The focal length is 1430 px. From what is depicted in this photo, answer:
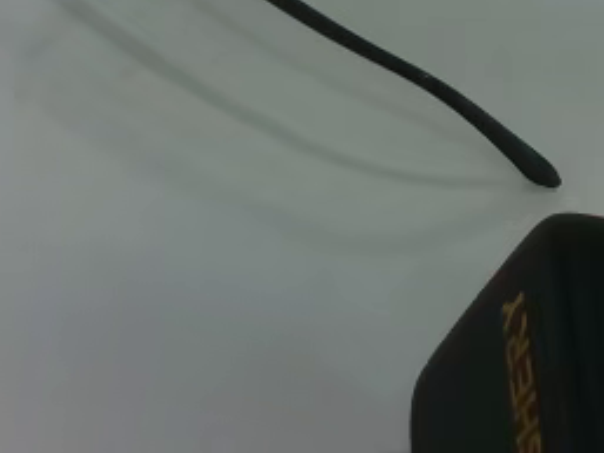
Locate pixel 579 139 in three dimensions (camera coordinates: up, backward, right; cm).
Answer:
(2.0, -33.4, 6.5)

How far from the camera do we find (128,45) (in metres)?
0.364

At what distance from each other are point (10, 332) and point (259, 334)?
0.181 feet

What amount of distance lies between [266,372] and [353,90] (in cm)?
7.9

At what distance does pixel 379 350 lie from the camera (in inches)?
12.11

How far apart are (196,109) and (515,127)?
3.06 inches

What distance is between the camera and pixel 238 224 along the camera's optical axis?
0.329 metres

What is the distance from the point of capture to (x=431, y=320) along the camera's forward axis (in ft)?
1.019

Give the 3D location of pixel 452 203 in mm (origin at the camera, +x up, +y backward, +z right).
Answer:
(5, -327, 34)

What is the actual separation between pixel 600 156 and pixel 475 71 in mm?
38

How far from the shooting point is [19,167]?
13.54 inches

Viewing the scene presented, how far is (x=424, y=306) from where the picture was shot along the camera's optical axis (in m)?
0.313

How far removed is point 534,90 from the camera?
1.128 ft

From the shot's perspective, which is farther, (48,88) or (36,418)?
(48,88)

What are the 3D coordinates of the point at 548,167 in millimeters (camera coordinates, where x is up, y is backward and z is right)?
(13, -328, 56)

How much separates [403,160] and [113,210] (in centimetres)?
6.9

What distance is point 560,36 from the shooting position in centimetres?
35.3

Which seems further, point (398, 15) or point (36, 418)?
point (398, 15)

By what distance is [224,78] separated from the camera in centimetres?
35.4

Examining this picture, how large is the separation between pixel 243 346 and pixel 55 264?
0.163 feet

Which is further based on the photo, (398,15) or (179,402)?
(398,15)
